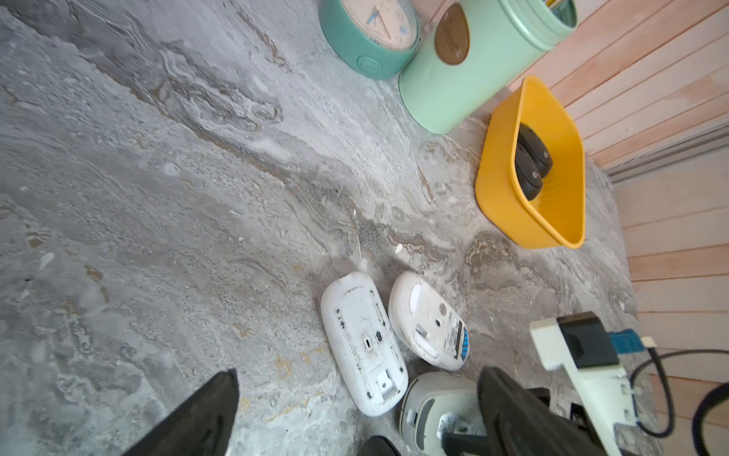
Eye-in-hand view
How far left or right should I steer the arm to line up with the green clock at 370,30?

About 0.6 inches right, I think.

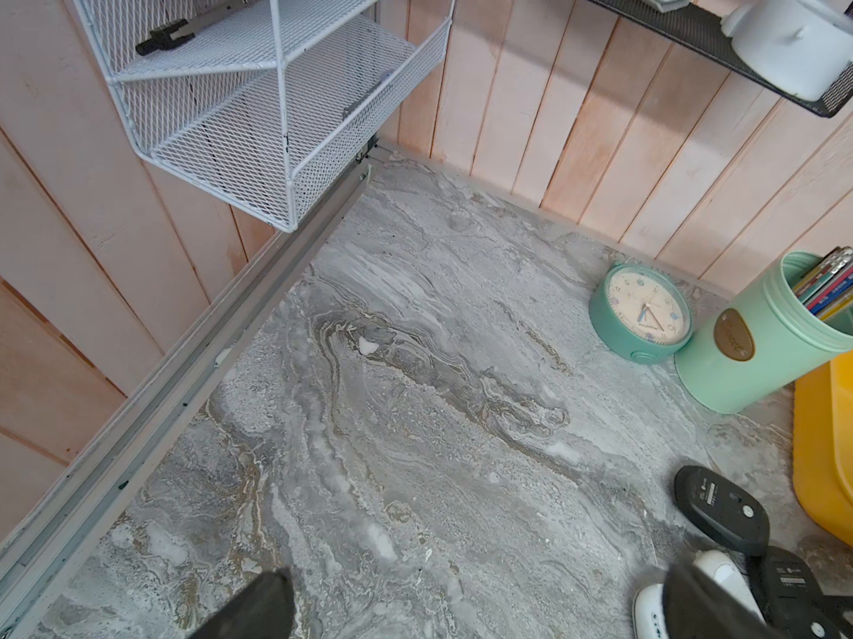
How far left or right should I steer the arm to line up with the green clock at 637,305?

About 7.7 inches right, I think.

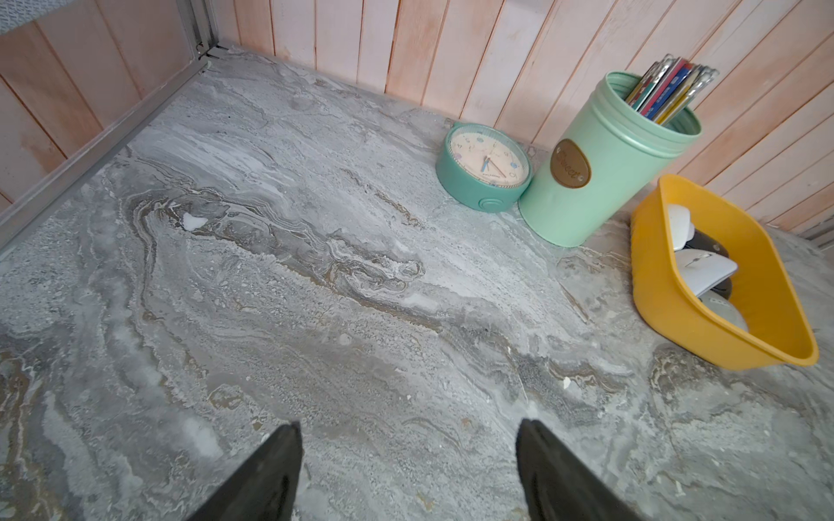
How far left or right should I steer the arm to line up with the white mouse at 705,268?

About 13.2 inches right, I think.

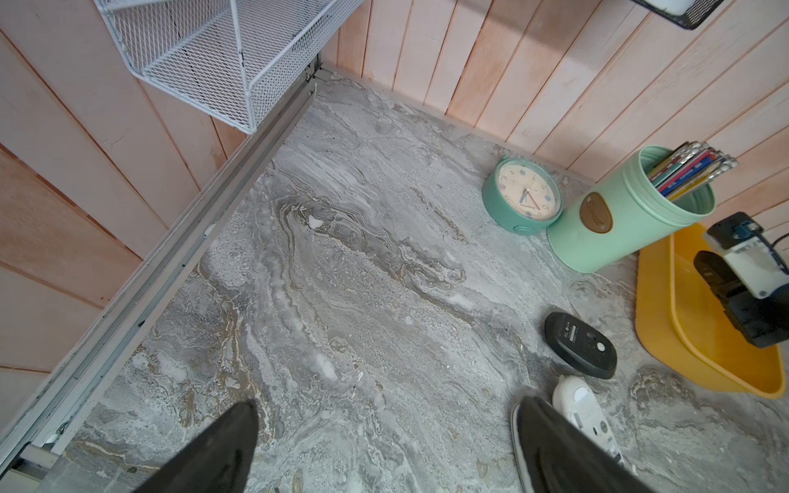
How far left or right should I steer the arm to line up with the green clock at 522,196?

About 8.4 inches right, I think.

